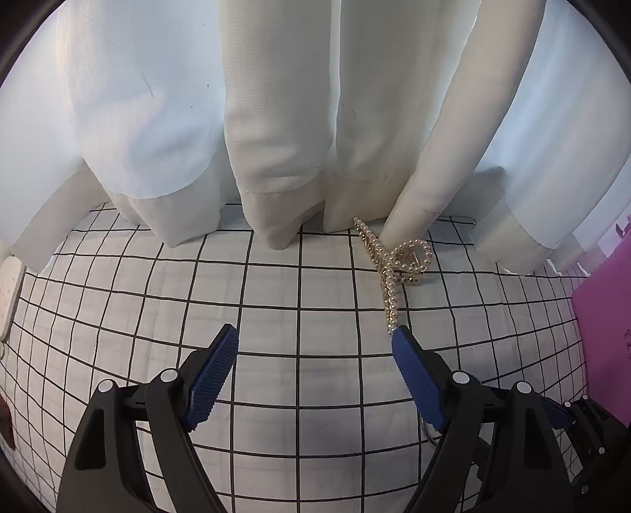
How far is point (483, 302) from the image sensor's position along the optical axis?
20.3 cm

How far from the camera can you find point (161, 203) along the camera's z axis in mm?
159

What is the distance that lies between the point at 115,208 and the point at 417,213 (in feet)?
1.126

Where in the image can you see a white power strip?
(10, 291)

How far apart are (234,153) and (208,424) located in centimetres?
18.7

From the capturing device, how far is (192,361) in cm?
7.9

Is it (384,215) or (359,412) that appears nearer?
(359,412)

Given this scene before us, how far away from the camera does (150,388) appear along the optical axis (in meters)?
0.060

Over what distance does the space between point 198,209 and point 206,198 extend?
0.038 ft

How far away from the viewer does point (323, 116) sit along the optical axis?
12.9 centimetres

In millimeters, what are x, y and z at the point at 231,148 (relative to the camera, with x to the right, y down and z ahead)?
(-55, -76, 138)

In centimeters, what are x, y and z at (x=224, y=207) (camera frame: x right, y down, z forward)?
(-9.5, -6.0, 23.7)

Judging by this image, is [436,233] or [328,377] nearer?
[328,377]

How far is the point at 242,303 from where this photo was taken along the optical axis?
0.605ft

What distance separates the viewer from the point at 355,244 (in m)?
0.226

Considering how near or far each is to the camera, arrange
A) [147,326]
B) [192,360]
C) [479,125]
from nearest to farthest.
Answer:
[192,360]
[479,125]
[147,326]

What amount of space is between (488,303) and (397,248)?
0.126 meters

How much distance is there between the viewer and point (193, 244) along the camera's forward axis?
20.8 centimetres
